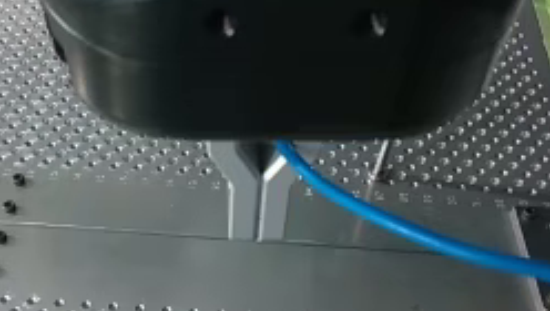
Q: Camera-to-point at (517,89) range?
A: 27 inches
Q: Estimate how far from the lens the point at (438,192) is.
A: 23 inches
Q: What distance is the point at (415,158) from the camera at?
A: 24 inches
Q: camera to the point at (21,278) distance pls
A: 19 inches
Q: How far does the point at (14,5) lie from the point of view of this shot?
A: 28 inches
